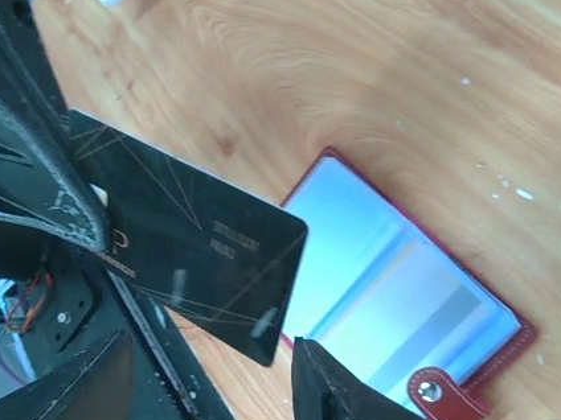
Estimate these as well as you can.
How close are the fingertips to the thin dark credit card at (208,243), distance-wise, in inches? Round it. 1 inch.
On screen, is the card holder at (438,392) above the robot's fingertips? No.
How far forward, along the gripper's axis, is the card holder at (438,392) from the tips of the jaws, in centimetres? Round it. 4 centimetres.
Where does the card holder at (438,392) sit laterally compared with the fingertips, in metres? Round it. 0.10 metres right.
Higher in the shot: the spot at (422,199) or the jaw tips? The spot at (422,199).
